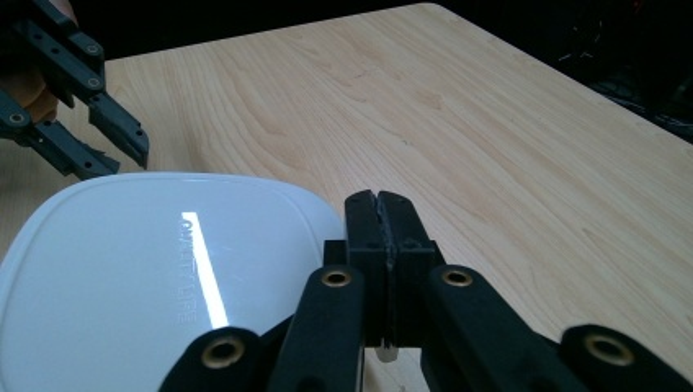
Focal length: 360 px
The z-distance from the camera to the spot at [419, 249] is 8 centimeters.
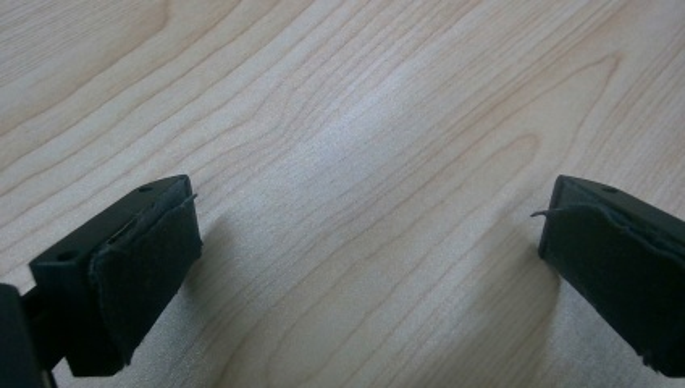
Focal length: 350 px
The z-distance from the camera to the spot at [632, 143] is 11 centimeters.
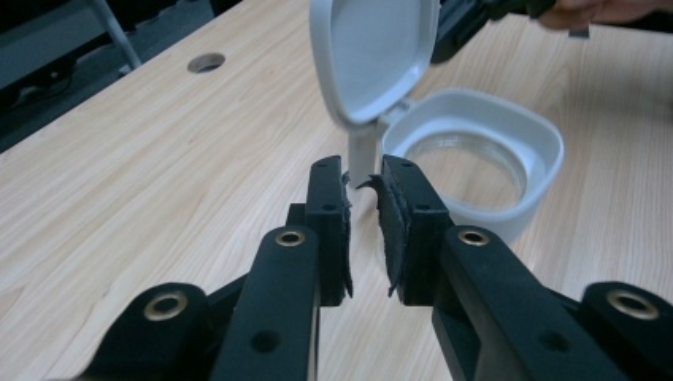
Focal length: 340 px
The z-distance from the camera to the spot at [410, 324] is 21 centimeters.
